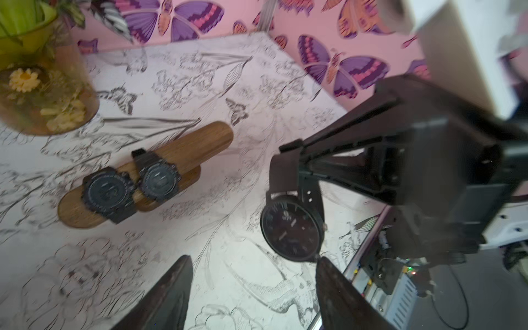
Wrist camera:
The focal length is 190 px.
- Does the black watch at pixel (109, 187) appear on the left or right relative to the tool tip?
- Left.
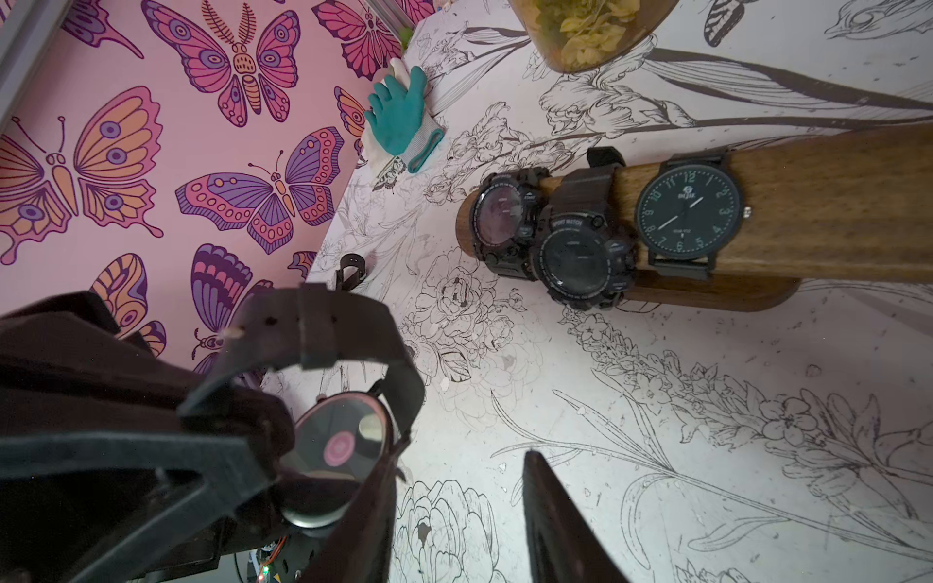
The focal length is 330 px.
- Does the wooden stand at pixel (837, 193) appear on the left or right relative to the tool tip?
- Right.
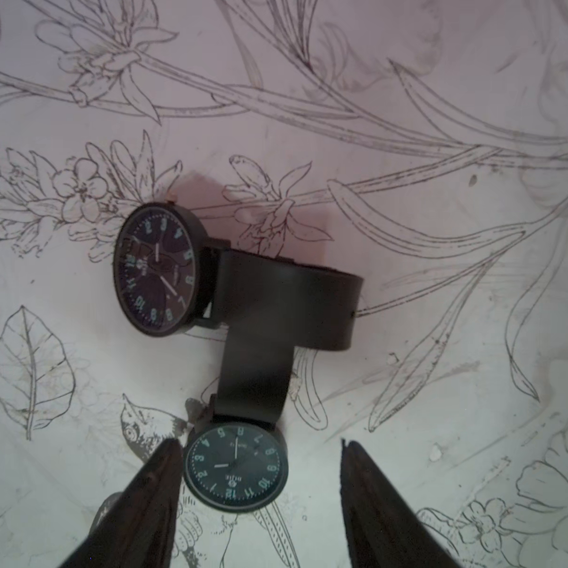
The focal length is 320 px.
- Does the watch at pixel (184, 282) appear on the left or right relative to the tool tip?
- Left.
